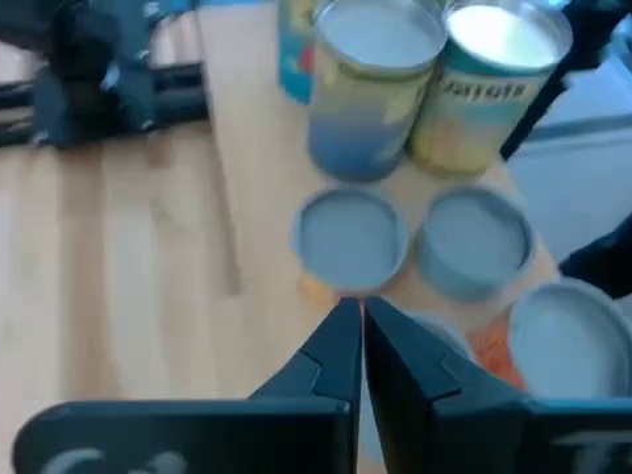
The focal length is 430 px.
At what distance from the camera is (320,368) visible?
68 millimetres

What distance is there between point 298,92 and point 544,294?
0.673 ft

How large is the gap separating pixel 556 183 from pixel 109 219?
151.3 centimetres

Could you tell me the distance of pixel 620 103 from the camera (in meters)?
1.709

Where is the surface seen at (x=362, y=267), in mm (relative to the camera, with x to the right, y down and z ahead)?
(25, 17, 232)

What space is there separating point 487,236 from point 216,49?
24.5cm

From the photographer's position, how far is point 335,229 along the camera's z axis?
9.44 inches

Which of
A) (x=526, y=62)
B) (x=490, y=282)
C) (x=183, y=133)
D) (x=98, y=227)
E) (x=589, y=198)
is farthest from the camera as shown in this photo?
(x=589, y=198)

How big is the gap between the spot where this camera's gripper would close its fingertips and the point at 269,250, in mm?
152

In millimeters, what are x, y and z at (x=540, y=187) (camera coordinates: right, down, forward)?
(787, -173, 1480)

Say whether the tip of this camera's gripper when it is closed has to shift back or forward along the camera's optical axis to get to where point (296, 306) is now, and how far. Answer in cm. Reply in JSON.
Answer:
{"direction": "forward", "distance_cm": 13.2}

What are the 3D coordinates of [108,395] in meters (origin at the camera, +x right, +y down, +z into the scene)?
(-0.171, 0.131, 0.351)

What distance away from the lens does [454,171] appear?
0.280 m

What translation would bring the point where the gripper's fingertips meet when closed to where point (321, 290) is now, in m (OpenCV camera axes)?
(-0.008, 0.010, 0.133)

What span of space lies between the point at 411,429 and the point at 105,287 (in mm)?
386

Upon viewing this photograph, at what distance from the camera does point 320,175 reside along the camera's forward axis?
0.281m

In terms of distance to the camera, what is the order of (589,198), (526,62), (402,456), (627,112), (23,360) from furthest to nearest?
1. (627,112)
2. (589,198)
3. (23,360)
4. (526,62)
5. (402,456)

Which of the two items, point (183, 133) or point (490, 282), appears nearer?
point (490, 282)

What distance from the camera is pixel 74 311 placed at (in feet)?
1.251

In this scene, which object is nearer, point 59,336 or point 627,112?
point 59,336

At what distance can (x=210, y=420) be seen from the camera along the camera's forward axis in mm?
36

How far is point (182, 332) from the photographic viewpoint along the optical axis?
379mm

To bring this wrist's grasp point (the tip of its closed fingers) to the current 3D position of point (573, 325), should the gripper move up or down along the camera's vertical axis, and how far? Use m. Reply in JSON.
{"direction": "down", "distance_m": 0.021}

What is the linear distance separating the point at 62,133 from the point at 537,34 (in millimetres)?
435

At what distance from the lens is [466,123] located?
24.4 cm

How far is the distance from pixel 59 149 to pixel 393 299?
0.404 metres

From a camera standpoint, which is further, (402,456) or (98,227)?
(98,227)
